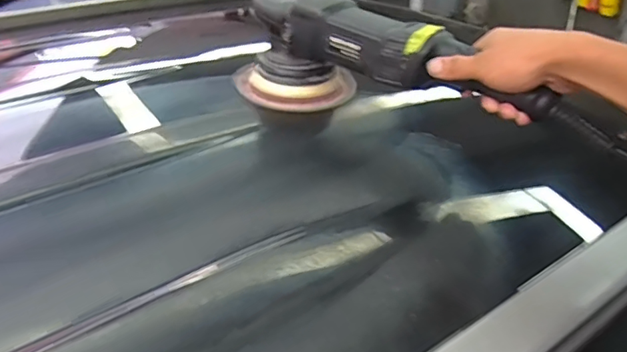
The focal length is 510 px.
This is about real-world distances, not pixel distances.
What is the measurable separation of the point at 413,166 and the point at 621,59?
25.5 cm

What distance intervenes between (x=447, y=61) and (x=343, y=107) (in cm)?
22.6

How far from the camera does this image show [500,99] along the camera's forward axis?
0.50m

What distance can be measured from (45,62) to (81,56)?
3.30 inches

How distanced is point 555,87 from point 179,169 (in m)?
0.47

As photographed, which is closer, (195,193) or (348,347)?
(348,347)

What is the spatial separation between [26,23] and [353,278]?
39.41 inches

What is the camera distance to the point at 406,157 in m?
0.61

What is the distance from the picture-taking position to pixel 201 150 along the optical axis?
0.70 m

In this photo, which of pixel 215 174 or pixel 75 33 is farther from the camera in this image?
pixel 75 33

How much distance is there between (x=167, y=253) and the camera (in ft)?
2.28

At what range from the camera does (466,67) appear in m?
0.49

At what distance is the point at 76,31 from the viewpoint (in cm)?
115.2

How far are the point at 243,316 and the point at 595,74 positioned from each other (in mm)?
338

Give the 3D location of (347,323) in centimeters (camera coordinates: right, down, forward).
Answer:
(2.6, 11.5, 39.3)

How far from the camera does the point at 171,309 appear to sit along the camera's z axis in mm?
383

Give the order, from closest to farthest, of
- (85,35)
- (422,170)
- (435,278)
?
1. (435,278)
2. (422,170)
3. (85,35)

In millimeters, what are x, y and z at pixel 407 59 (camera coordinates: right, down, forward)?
(99, -123, 538)

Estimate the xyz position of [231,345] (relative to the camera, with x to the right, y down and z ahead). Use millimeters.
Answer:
(-60, 123, 365)

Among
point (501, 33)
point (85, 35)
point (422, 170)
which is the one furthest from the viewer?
point (85, 35)

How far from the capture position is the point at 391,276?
43.1 centimetres

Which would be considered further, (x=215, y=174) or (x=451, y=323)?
(x=215, y=174)

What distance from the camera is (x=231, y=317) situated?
383 millimetres
